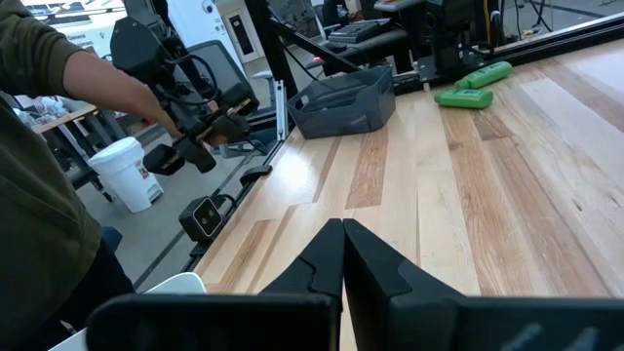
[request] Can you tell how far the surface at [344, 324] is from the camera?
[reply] 26.4 cm.
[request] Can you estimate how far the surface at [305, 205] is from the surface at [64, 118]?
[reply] 316.1 cm.
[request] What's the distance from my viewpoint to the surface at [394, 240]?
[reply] 32.6 cm.
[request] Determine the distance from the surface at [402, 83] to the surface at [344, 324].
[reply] 58.3 cm.
